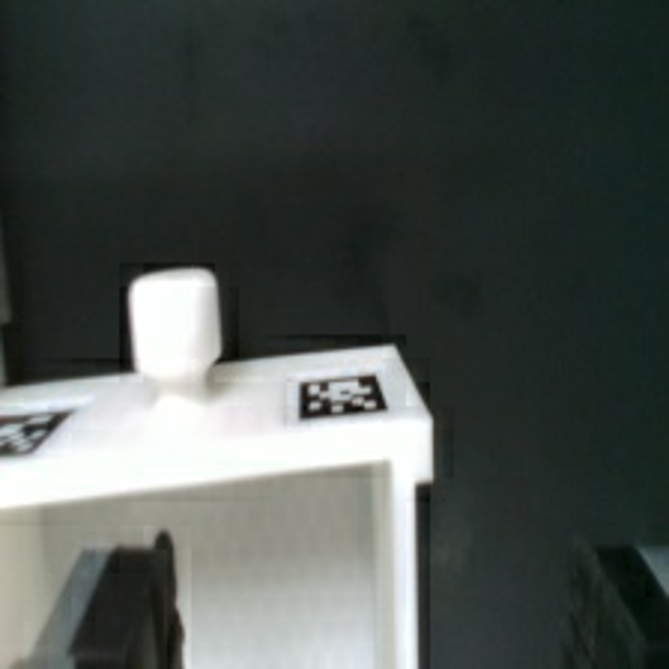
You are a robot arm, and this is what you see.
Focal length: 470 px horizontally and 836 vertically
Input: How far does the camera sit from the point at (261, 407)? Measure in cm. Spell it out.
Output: eleven centimetres
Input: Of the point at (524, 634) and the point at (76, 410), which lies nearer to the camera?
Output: the point at (76, 410)
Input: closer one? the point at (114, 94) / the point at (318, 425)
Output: the point at (318, 425)
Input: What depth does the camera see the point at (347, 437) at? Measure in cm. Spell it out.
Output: ten centimetres
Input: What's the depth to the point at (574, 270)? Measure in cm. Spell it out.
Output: fourteen centimetres
